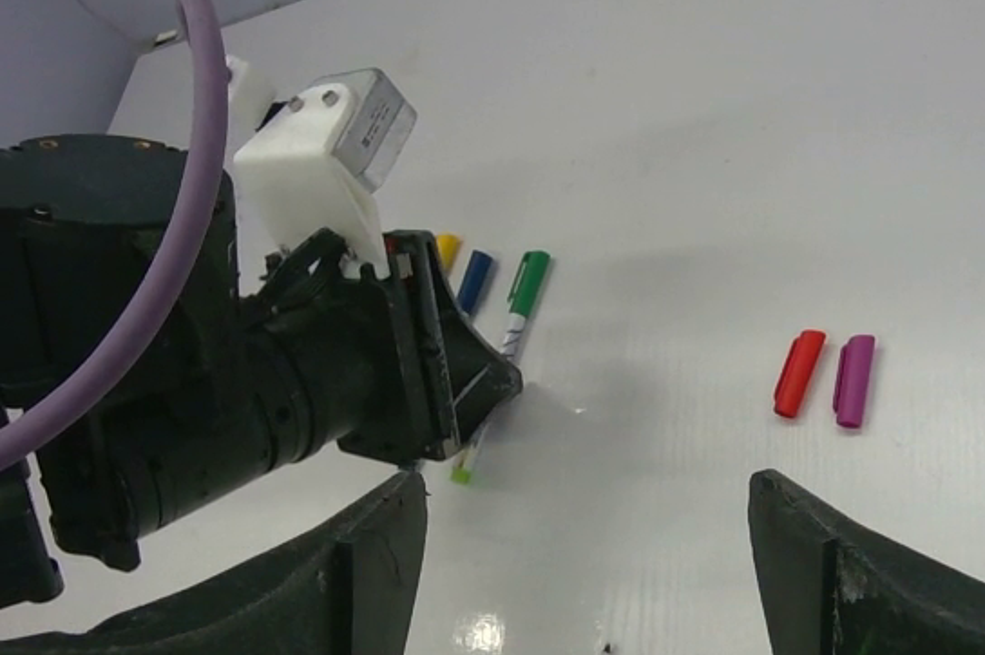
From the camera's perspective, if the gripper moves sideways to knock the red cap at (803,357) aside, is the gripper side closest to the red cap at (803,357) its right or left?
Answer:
right
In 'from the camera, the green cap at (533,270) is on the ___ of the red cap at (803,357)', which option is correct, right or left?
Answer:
left
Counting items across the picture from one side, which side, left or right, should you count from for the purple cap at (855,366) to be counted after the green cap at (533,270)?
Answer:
left
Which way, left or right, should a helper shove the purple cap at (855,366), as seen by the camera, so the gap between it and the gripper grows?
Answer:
right
